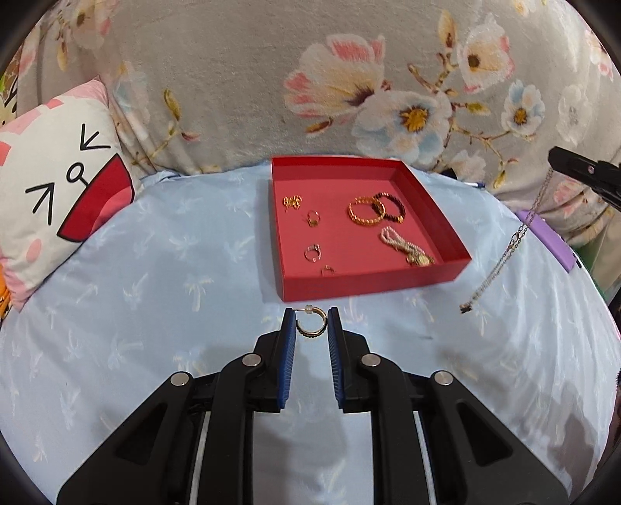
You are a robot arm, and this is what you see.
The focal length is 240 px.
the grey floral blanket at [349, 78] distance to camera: 13 in.
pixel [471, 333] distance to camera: 9 in.
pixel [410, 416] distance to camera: 2 in.
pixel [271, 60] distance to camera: 12 in.
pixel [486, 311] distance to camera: 10 in.
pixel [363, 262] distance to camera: 12 in.
